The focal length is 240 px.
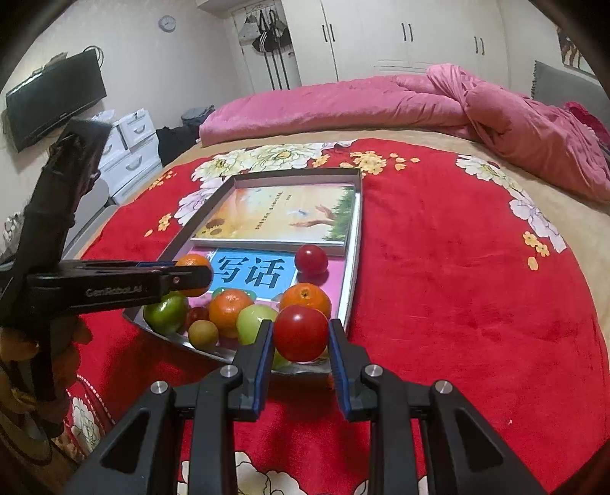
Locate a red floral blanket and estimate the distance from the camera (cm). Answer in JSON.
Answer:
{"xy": [458, 305], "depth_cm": 17.5}

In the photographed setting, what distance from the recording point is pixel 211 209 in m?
0.343

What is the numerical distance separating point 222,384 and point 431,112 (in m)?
0.767

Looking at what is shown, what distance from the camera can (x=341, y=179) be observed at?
1.134ft

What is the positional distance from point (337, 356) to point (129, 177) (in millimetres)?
1614

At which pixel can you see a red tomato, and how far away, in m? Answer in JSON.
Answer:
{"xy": [301, 335], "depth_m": 0.106}

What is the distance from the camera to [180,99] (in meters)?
1.682

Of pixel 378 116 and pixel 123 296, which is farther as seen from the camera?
pixel 378 116

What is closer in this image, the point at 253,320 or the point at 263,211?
the point at 253,320

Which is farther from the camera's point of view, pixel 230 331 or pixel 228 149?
pixel 228 149

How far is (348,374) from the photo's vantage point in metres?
0.078

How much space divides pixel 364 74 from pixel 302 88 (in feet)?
5.871

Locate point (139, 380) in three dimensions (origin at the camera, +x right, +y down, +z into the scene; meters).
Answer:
(-0.165, 0.115, 0.173)

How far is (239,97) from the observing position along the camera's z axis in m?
2.552

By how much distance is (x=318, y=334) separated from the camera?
108mm

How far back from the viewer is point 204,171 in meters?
0.479

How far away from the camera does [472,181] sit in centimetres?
28.4

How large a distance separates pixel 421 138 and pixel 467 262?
1.500 feet

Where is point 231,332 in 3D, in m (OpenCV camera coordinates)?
(-0.057, 0.053, 0.177)

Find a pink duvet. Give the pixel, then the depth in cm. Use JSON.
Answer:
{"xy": [381, 103], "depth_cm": 53.5}
